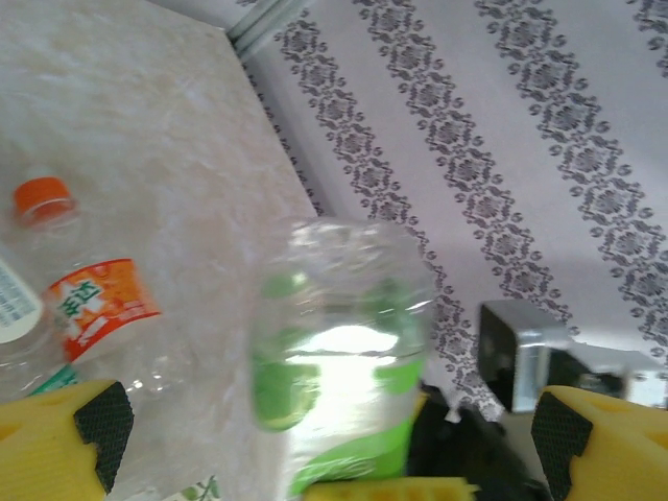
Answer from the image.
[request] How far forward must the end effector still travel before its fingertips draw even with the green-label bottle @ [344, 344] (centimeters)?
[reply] 2.8 cm
